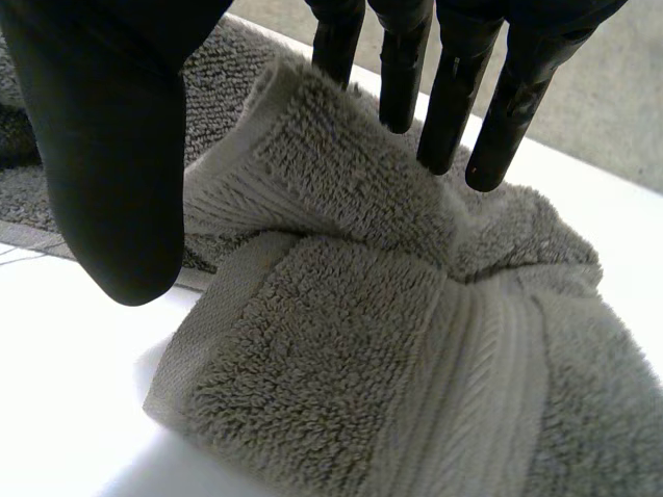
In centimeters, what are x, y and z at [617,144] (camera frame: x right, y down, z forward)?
(41.0, -15.0, 58.4)

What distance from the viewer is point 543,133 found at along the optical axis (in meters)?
0.62

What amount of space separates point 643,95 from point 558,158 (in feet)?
0.42

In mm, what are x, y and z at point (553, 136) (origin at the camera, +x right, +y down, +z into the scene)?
(336, -170, 618)

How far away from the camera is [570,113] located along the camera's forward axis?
59.7 cm

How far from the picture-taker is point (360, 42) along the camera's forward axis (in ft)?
2.31

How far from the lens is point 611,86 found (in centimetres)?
56.3

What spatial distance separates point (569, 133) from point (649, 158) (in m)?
0.11

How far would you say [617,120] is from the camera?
573 millimetres

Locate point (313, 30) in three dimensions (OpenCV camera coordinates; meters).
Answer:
(-0.032, -0.397, 0.739)

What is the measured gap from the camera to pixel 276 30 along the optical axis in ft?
2.54

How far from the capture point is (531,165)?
0.56 metres

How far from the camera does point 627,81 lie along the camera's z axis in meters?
0.55

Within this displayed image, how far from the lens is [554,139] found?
0.62 meters
